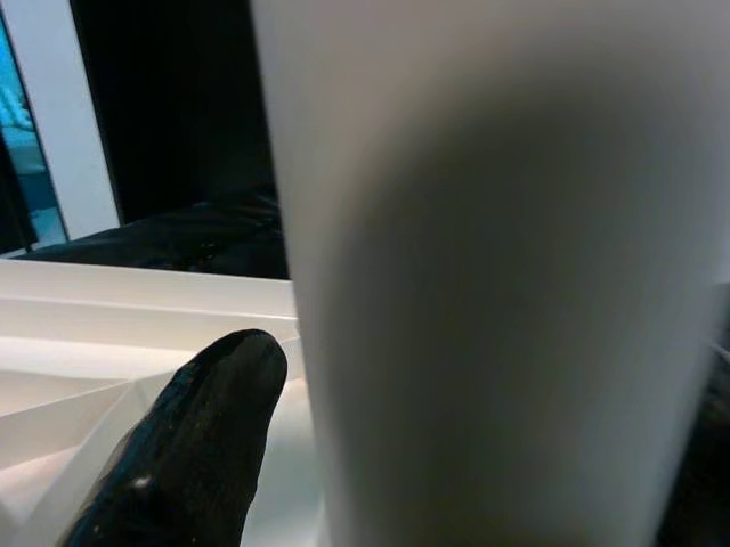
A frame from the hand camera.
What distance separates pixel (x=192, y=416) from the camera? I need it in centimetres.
6.5

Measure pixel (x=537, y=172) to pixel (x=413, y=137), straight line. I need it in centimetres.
2.0

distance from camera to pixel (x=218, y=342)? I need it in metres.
0.085

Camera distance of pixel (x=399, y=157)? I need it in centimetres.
7.2

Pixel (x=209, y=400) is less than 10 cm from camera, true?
yes

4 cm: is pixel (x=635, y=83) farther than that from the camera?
yes

